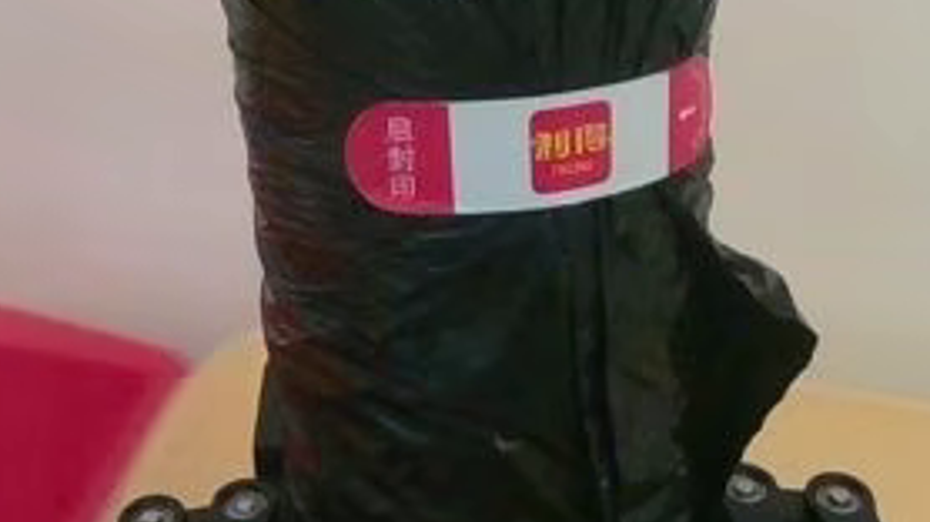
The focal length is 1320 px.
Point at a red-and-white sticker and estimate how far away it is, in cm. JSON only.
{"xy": [423, 158], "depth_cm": 11.0}
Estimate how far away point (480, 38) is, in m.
0.10
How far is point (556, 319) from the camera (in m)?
0.12
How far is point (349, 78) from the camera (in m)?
0.11
